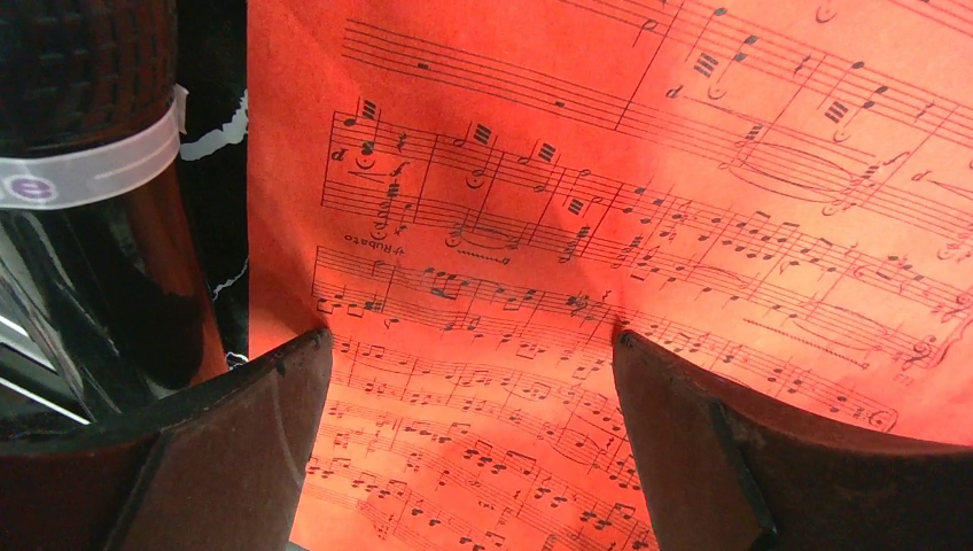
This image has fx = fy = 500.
Prompt: Tell me the gap between the fingertips and the red music sheet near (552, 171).
Options: 125 millimeters | 14 millimeters | 29 millimeters | 60 millimeters
Response: 60 millimeters

